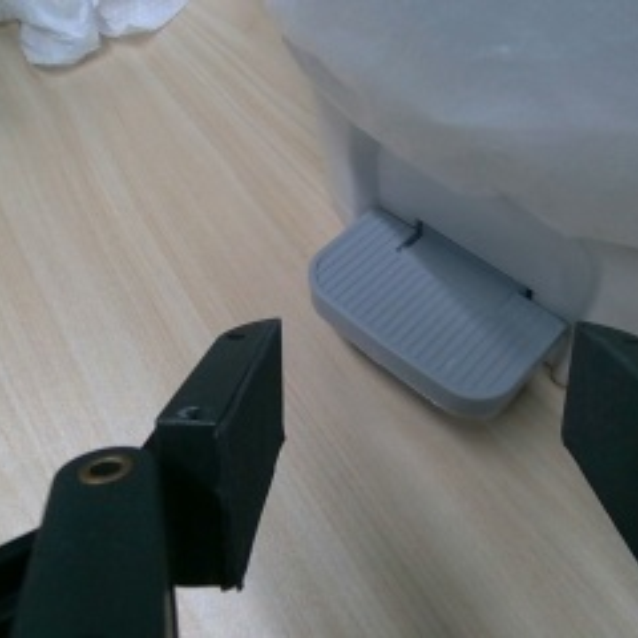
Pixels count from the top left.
Tell me how long the ribbed grey foot pedal at (429, 312) is, end to end.
a) 24.4 cm
b) 6.7 cm
c) 10.3 cm
d) 15.9 cm
=> b) 6.7 cm
Calculate the distance from the white tissue at (65, 25) to the ribbed grey foot pedal at (429, 312).
a) 23.1 cm
b) 45.4 cm
c) 89.3 cm
=> a) 23.1 cm
